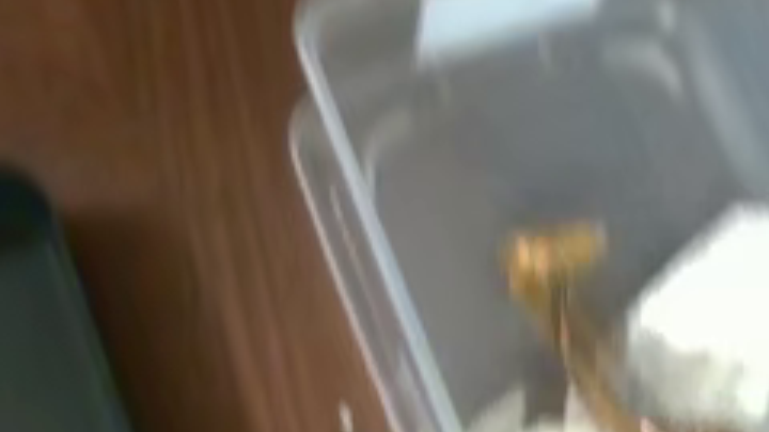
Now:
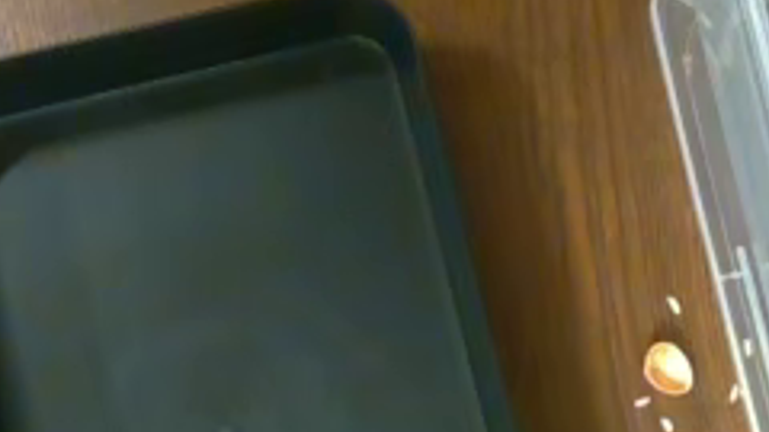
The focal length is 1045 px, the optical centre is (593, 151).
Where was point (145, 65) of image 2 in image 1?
out of view
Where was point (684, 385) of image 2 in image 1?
out of view
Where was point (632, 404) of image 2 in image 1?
out of view
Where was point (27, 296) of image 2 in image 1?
out of view
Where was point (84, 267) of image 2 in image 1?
out of view
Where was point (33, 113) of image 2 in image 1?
out of view
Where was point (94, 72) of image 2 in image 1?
out of view
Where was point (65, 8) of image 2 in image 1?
out of view
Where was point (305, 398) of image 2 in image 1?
out of view
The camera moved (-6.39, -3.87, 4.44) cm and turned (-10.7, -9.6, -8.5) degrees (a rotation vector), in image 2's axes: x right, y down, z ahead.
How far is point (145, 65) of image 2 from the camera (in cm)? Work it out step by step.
Same point in image 1: out of view, so can't triangulate
Depth by eye ≈ 34.6 cm
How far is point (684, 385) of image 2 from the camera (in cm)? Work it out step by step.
Same point in image 1: out of view, so can't triangulate
Depth by eye ≈ 37.1 cm
